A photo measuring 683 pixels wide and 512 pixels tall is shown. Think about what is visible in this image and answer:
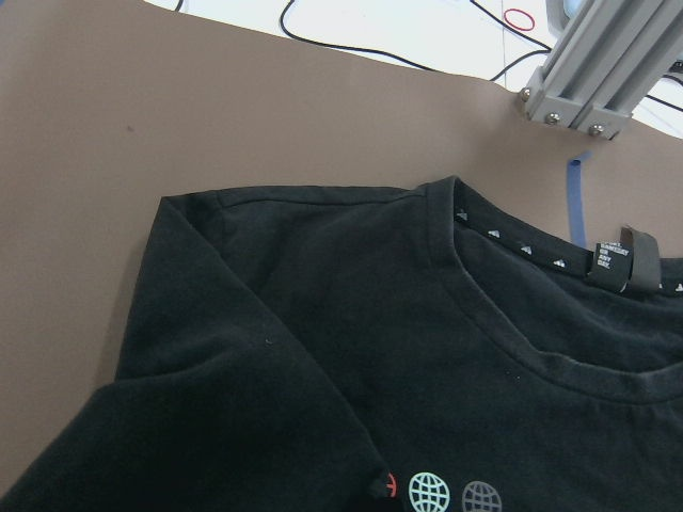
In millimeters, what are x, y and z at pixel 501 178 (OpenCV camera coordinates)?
(103, -52, 322)

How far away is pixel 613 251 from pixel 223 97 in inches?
10.11

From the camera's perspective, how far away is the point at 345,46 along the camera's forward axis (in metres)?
0.54

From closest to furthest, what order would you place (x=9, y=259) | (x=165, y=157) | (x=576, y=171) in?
(x=9, y=259) → (x=165, y=157) → (x=576, y=171)

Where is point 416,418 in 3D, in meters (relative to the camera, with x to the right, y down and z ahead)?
(0.034, 0.074, 0.229)

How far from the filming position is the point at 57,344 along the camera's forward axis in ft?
0.73

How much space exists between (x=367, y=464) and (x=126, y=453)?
9.4cm

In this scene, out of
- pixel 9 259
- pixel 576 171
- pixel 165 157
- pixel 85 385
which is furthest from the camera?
pixel 576 171

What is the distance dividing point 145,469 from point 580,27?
1.063ft

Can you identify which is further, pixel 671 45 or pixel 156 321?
pixel 671 45

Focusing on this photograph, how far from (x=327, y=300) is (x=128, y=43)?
224 mm

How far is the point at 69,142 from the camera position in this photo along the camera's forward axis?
11.06 inches

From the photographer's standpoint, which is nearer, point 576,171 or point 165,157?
point 165,157

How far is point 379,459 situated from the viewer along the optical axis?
208mm

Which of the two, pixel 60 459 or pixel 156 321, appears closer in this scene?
pixel 60 459

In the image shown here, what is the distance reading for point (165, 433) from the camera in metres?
0.19

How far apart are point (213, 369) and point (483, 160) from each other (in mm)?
221

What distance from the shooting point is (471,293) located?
10.37 inches

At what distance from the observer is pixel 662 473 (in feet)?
0.77

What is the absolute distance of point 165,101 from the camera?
30.8cm

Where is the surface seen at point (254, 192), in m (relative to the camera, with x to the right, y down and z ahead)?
(-0.049, -0.037, 0.277)

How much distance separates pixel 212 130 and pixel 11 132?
11.0cm

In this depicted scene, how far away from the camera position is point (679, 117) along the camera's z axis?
54.4 cm
